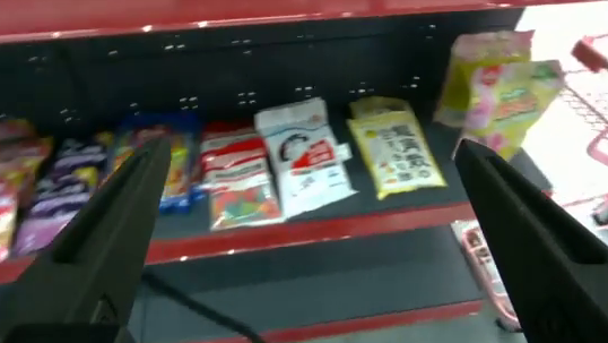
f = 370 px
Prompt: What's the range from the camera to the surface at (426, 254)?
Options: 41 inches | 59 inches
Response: 41 inches

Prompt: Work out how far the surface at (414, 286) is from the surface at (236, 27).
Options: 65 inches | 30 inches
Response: 30 inches

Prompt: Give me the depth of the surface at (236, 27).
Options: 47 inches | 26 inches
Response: 26 inches

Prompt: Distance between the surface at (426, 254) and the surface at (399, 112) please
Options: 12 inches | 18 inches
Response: 18 inches

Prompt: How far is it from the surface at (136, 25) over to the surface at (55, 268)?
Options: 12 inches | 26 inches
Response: 12 inches

